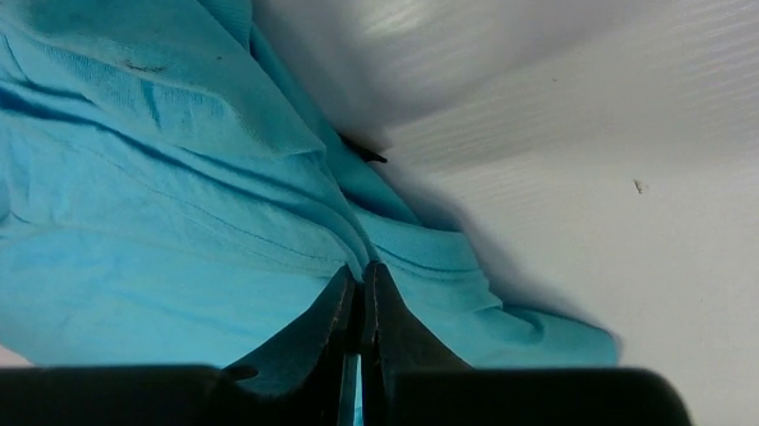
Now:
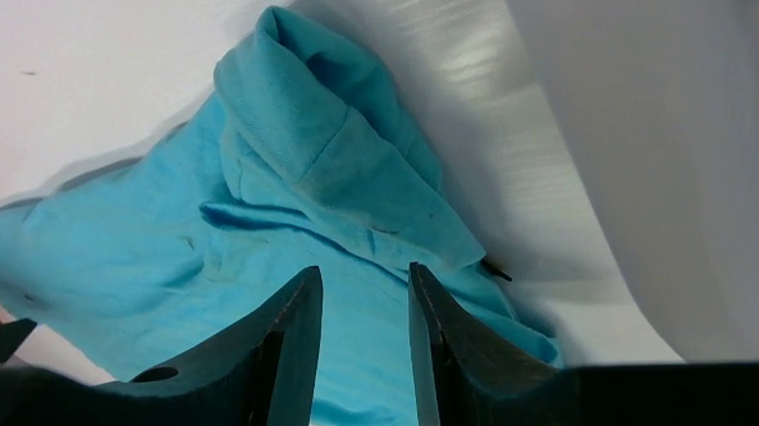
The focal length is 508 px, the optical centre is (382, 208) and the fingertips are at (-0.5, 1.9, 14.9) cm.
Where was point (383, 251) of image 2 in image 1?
[169, 119]
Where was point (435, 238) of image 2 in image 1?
[223, 84]
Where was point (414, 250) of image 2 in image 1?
[198, 99]
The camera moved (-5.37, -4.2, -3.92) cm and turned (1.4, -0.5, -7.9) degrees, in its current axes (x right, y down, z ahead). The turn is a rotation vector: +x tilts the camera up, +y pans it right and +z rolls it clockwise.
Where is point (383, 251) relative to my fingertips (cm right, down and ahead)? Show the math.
In image 1: (169, 119)
Lens distortion: small
Without the rotation = (169, 119) rotated by (-1.4, 0.5, 7.9) degrees = (188, 104)
Disparity in x = 188 - 383 = -195 px
Pixels from centre = 188 - 382 = -194 px
Depth = (focal length * move right - pixels from centre * move ahead) / disparity = (508 * (-5.37) - (-194) * (-3.92)) / (-195) = (-2727.96 - 760.48) / (-195) = -3488.44 / (-195) = 17.9 cm
Right of the camera = (x - centre x) * depth / focal length = (383 - 382) * 17.9 / 508 = 0.0 cm
Down from the camera = (y - centre y) * depth / focal length = (251 - 208) * 17.9 / 508 = 1.5 cm
Offset = (right, down, depth) - fingertips = (0.0, 1.5, 17.9) - (-0.5, 1.9, 14.9) = (0.5, -0.4, 3.0) cm
Is that point where the fingertips would close? no
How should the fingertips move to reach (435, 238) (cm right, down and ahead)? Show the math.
In image 1: (223, 84)
Lens distortion: small
Without the rotation = (223, 84) rotated by (-1.4, 0.5, 7.9) degrees = (246, 77)
Disparity in x = 246 - 435 = -189 px
Pixels from centre = 246 - 382 = -136 px
Depth = (focal length * move right - pixels from centre * move ahead) / disparity = (508 * (-5.37) - (-136) * (-3.92)) / (-189) = (-2727.96 - 533.12) / (-189) = -3261.08 / (-189) = 17.3 cm
Right of the camera = (x - centre x) * depth / focal length = (435 - 382) * 17.3 / 508 = 1.8 cm
Down from the camera = (y - centre y) * depth / focal length = (238 - 208) * 17.3 / 508 = 1.0 cm
Offset = (right, down, depth) - fingertips = (1.8, 1.0, 17.3) - (-0.5, 1.9, 14.9) = (2.3, -0.9, 2.4) cm
Is that point where the fingertips would close? no
